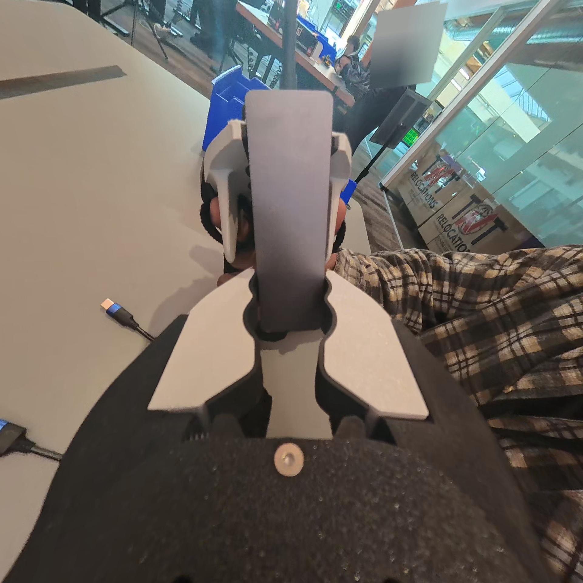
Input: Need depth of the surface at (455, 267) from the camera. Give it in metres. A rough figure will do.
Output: 0.37 metres.
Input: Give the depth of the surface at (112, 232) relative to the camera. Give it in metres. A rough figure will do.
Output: 0.25 metres.
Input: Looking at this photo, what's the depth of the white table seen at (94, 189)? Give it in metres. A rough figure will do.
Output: 0.27 metres.
